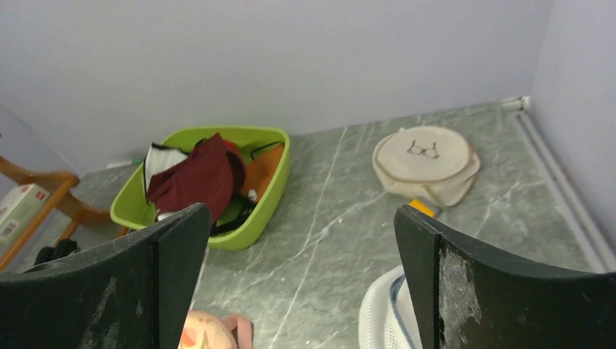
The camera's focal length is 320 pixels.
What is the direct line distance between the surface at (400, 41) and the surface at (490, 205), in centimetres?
The distance is about 32.8 cm.

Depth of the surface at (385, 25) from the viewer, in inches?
About 22.0 in.

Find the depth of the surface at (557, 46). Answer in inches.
I'd say 20.4 in.

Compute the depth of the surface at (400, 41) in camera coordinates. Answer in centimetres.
Its depth is about 57.9 cm.

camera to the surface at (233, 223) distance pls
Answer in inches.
It's about 23.9 in away.

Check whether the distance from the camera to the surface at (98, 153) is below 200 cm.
yes

